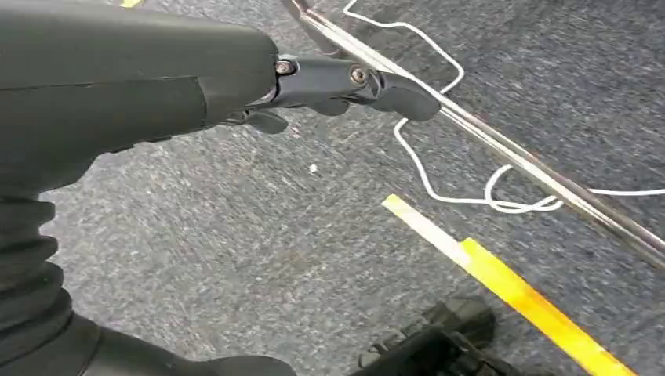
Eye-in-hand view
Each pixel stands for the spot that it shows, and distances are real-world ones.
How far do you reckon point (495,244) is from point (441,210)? 7.6 centimeters
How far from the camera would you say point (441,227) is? 43.4 centimeters
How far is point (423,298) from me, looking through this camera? 41.8 centimeters
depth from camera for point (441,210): 43.8 centimeters
